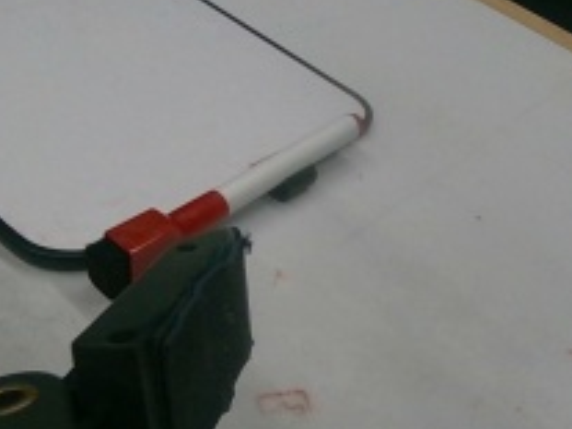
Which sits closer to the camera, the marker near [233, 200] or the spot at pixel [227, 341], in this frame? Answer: The spot at pixel [227, 341] is nearer the lens.
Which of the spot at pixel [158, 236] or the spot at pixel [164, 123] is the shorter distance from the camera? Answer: The nearer one is the spot at pixel [158, 236].
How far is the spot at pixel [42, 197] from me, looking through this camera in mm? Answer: That's 201 mm.
